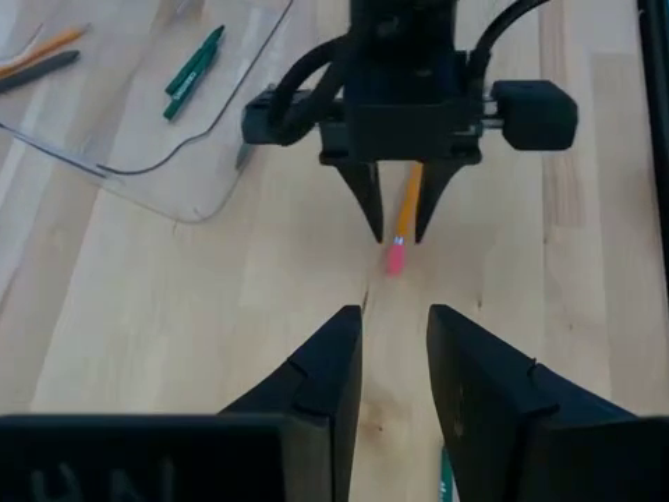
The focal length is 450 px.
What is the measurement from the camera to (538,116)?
23.7cm

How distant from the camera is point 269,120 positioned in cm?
25.5

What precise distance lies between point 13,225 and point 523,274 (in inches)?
16.85

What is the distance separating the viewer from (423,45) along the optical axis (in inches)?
8.38

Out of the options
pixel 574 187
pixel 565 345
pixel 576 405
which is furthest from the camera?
pixel 574 187

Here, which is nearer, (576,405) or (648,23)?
(576,405)

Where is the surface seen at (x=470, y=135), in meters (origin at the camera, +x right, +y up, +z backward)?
(0.070, 0.059, -0.229)

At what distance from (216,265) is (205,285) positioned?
0.018 meters

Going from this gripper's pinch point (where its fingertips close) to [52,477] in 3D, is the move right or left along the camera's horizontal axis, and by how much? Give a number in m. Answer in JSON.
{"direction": "left", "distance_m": 0.038}

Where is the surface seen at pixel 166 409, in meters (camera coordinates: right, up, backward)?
(-0.123, -0.117, -0.334)

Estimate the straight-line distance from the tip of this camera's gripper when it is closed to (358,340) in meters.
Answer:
0.021

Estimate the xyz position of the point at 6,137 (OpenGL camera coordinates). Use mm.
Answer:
(-302, 104, -425)

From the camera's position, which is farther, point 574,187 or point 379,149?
point 574,187

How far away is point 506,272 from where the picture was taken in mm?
351

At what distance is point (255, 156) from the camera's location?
0.399 meters

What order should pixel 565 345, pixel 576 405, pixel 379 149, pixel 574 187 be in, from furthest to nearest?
pixel 574 187, pixel 565 345, pixel 379 149, pixel 576 405

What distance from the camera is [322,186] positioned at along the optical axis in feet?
1.266

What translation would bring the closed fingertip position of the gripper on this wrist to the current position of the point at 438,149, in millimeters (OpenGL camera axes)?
(36, 69, -108)

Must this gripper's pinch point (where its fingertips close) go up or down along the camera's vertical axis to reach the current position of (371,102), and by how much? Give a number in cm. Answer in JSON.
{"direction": "up", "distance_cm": 8.5}

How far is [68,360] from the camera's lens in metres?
0.351

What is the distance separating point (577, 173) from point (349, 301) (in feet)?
0.732

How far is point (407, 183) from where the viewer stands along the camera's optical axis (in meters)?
0.382

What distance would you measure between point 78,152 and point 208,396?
252mm

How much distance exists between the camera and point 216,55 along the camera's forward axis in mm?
440

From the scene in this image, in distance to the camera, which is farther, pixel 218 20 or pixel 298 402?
pixel 218 20

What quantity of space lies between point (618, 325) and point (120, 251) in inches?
15.72

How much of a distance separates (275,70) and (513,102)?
0.853ft
